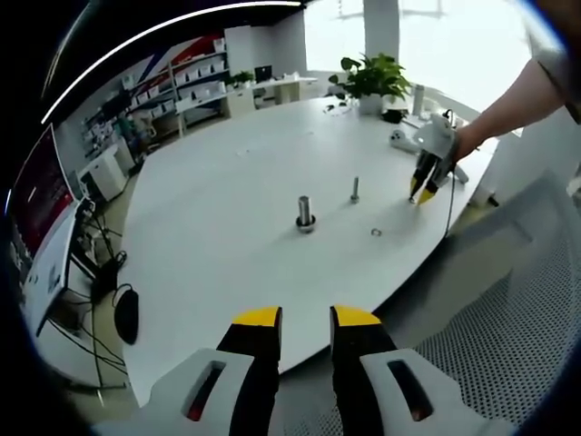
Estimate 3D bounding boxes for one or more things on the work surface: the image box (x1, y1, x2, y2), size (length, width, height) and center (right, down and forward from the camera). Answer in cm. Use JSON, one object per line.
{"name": "large metal bolt", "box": [296, 195, 316, 233], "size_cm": [3.3, 2.1, 6.7], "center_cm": [2.5, -0.1, 33.1]}

